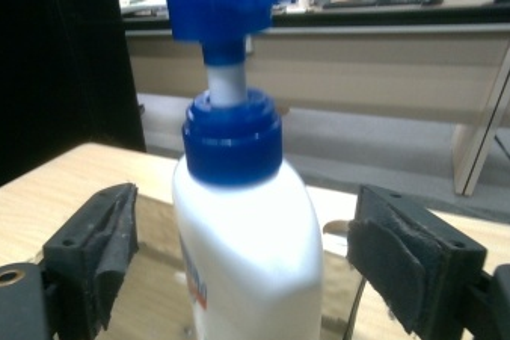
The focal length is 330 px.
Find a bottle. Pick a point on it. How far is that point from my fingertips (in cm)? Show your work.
Where the fingertips would meet: pixel (239, 200), depth ~ 11.2 cm
Bottle: pixel (246, 218), depth ~ 10.7 cm
Forward = object depth - fingertip depth = 10.7 - 11.2 = -0.5 cm
Right of the fingertips ~ 0.2 cm
Down from the fingertips ~ 0.6 cm
Distance = sqrt(forward**2 + right**2 + down**2) = sqrt((-0.5)**2 + 0.2**2 + 0.6**2) = 0.8 cm
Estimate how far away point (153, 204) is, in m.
0.360
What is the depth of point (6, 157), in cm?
131.1
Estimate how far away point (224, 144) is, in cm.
10.6
